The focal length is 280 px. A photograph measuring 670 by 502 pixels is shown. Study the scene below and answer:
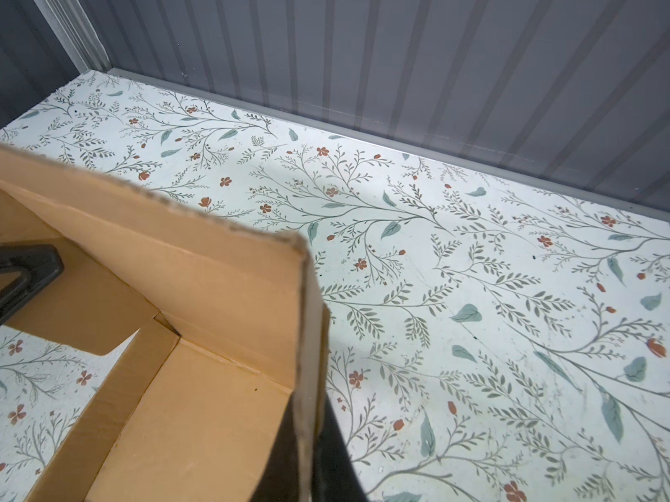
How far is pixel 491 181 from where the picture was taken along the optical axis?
402mm

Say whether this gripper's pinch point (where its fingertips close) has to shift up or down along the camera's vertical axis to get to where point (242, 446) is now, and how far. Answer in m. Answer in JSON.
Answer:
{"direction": "down", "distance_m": 0.104}

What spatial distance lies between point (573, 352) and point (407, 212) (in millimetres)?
206

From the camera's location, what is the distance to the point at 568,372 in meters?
0.285

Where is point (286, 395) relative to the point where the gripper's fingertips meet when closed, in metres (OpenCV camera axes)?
(-0.035, 0.073, 0.159)

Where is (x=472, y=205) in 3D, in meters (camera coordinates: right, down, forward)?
(0.174, -0.055, 0.379)

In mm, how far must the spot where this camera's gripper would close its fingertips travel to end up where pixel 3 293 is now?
146

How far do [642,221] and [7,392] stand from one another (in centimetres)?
70.5

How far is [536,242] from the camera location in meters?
0.357

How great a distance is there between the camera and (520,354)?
0.951ft

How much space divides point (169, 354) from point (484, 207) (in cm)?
39.7

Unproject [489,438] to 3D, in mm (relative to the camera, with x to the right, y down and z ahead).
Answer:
(128, 146, 253)

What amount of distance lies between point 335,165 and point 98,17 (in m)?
0.515

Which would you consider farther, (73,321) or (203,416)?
(203,416)

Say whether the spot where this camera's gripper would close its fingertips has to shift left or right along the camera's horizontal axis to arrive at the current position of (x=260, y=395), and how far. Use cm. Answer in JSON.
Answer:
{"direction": "left", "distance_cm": 5.8}

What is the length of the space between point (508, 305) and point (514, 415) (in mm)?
98

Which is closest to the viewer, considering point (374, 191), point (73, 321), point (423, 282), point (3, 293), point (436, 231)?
point (3, 293)

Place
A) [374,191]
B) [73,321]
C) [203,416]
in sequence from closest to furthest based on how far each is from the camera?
[73,321]
[203,416]
[374,191]

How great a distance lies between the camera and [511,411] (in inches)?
10.40

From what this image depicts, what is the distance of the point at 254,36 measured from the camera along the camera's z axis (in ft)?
1.335

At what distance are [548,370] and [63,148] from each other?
26.17 inches

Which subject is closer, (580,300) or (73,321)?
(73,321)

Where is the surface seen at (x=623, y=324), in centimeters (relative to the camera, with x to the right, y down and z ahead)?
(28.6, 6.8, 31.3)

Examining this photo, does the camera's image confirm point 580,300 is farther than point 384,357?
Yes

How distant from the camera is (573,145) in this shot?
39.2cm

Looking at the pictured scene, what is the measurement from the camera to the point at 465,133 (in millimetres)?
423

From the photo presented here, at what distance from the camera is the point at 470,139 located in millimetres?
428
